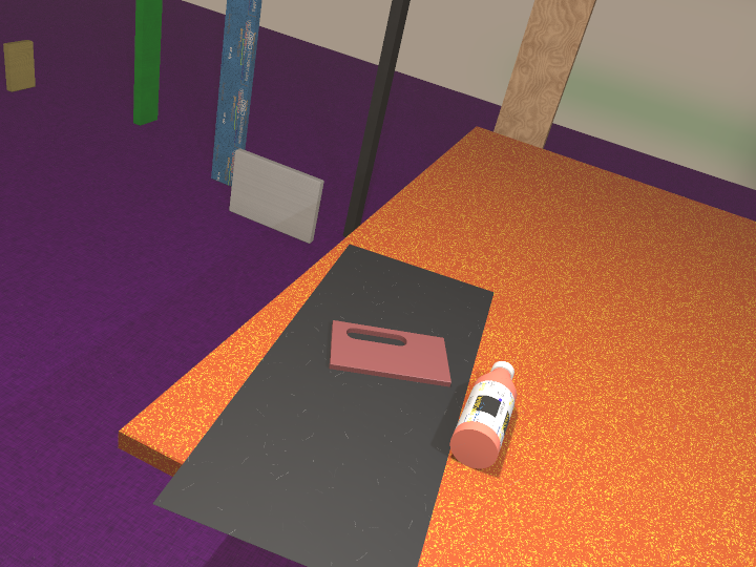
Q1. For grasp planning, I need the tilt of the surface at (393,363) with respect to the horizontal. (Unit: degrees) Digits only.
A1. 0

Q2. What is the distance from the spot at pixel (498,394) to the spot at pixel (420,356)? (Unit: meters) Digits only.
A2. 0.145

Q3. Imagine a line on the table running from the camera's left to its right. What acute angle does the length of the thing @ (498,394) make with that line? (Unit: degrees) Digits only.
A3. 69

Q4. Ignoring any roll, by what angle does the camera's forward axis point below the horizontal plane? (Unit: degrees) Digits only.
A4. 31

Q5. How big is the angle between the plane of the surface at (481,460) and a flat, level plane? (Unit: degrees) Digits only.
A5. 90

